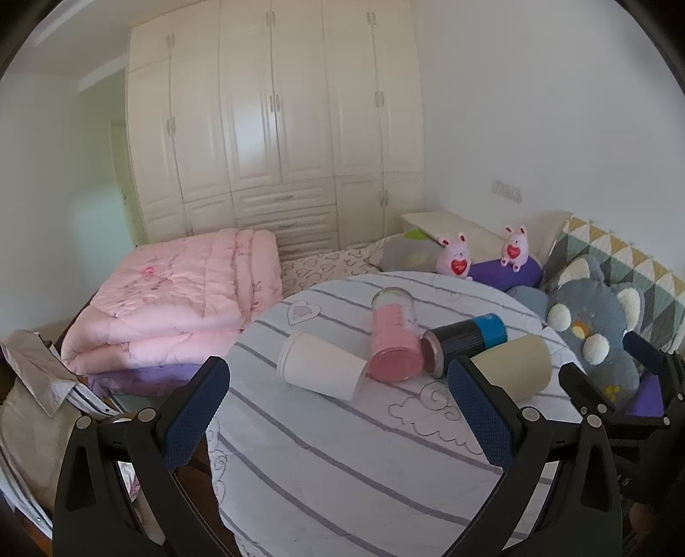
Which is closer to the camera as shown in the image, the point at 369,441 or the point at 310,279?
the point at 369,441

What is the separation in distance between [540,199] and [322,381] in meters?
1.363

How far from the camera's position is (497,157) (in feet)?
3.956

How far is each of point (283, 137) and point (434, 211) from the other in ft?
4.364

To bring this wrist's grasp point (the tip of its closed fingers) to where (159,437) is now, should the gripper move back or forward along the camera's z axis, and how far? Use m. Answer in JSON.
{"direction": "back", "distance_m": 0.077}

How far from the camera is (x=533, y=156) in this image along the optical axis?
0.951 meters

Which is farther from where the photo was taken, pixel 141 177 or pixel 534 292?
pixel 141 177

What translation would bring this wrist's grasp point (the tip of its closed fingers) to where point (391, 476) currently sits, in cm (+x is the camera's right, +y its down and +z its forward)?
(5.3, 15.5, 7.2)

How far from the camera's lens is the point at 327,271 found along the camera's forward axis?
1.512m

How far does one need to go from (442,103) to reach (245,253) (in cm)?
172.3

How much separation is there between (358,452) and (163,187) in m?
2.128

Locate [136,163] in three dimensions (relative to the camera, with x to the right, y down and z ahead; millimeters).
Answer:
(-1551, -914, 1447)

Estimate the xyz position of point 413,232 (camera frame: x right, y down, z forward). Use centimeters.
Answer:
(45.1, -29.2, 148.9)

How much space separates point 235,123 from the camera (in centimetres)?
155.0

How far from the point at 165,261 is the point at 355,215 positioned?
145.6 cm

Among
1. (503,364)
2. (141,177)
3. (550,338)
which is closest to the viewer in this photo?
(503,364)

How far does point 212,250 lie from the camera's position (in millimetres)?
1206

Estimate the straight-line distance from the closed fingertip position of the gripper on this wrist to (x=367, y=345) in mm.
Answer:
255

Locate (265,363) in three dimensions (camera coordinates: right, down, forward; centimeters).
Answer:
(-10.2, 11.5, 35.5)

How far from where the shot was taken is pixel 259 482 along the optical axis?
0.198 meters

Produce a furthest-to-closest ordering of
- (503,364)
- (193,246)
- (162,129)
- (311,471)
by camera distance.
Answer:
(162,129) → (193,246) → (503,364) → (311,471)

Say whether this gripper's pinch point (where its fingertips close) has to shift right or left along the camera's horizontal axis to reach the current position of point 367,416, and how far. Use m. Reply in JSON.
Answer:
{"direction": "right", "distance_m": 0.035}

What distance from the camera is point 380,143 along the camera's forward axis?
73.09 inches

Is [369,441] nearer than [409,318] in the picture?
Yes

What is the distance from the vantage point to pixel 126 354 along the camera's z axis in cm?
70.1

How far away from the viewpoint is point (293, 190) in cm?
188.5

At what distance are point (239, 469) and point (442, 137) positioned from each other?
2.126 m
